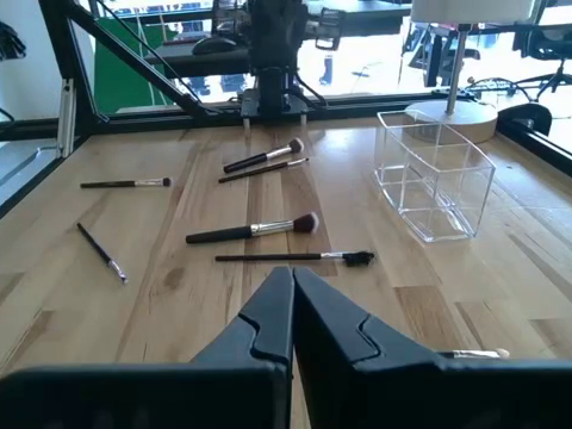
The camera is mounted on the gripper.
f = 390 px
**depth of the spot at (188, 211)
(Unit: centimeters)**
46

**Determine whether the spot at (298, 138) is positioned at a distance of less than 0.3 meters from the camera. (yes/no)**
no

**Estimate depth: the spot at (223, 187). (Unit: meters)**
0.51

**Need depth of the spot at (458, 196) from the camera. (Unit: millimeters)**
472

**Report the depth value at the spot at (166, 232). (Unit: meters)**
0.42

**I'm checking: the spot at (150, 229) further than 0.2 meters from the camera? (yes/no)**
yes

